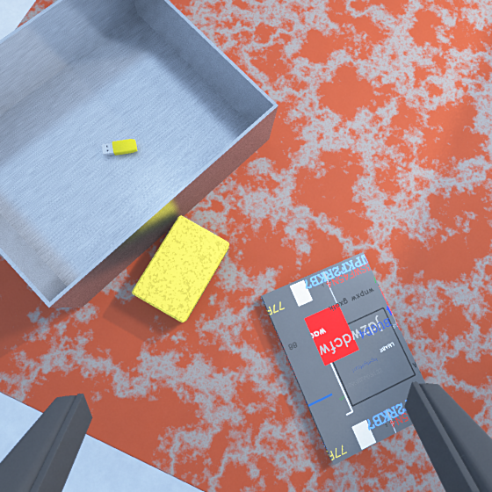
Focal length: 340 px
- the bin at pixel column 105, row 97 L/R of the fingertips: left
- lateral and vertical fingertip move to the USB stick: left by 14 cm, up by 2 cm
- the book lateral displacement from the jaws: right by 11 cm
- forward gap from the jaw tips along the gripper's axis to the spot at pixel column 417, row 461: 13 cm
